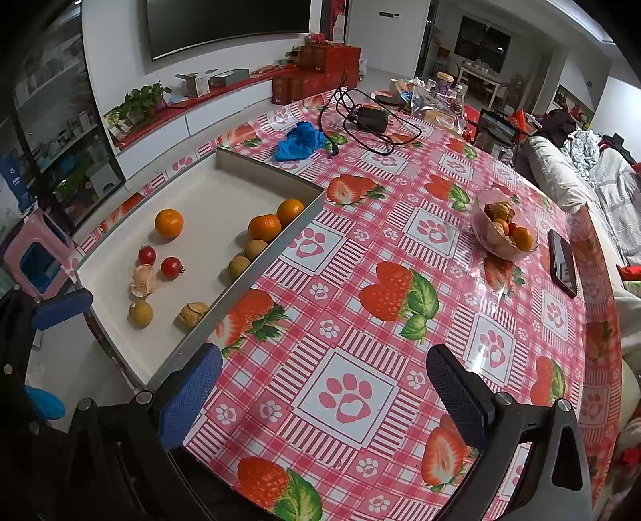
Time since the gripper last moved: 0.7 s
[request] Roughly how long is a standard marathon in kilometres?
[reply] About 42.2 km
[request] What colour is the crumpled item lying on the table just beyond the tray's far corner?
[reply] Bright blue
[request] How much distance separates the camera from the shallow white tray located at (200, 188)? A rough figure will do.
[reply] 32 cm.
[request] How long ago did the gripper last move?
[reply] 0.7 seconds
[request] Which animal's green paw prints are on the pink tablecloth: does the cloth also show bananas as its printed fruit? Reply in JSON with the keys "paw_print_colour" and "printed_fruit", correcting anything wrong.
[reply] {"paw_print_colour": "pink, not green", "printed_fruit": "strawberries, not bananas"}
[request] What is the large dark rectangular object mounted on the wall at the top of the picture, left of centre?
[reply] A television
